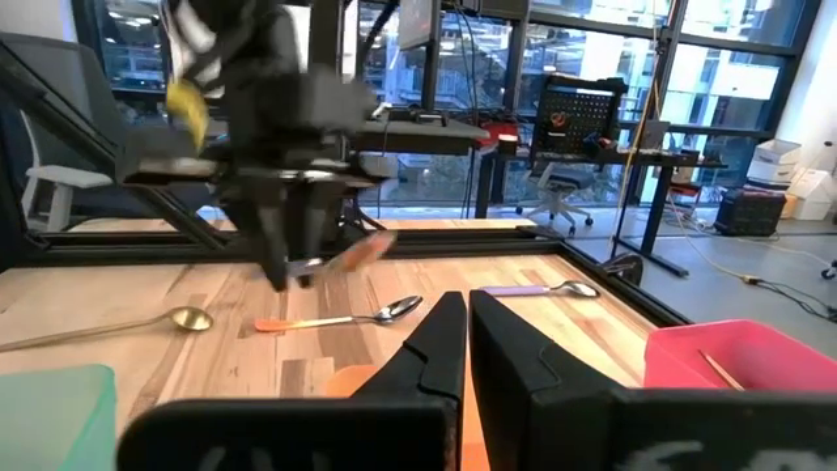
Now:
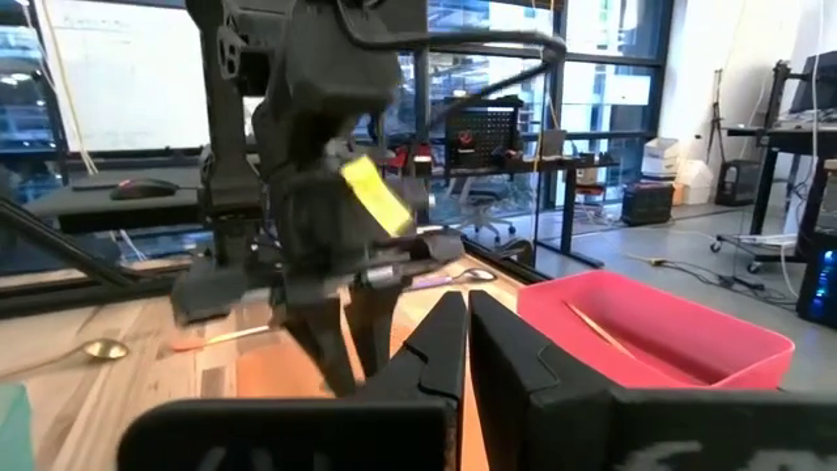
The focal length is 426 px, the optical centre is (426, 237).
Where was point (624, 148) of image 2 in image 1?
[726, 146]
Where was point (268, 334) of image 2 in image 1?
[352, 326]
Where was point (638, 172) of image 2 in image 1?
[743, 176]
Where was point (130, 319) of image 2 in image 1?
[216, 285]
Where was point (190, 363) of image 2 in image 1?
[271, 348]
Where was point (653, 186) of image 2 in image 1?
[760, 194]
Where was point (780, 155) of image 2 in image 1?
out of view
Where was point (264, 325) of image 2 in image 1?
[348, 315]
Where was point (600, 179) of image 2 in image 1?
[694, 178]
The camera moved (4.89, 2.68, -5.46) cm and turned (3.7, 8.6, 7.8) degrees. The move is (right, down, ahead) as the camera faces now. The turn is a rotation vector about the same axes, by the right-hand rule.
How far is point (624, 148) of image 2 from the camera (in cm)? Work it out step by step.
In image 1: (726, 146)
Lens distortion: small
Without the rotation = (726, 146) rotated by (-3.7, -8.6, -7.8) degrees = (624, 149)
Parallax in y = 149 − 148 = 1 px, too small to triangulate
Depth by eye ≈ 512.9 cm
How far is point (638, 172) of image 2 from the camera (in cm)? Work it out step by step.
In image 1: (743, 176)
Lens distortion: small
Without the rotation = (743, 176) rotated by (-3.7, -8.6, -7.8) degrees = (643, 174)
Parallax in x = 643 − 638 = 5 px, too small to triangulate
Depth by eye ≈ 526.5 cm
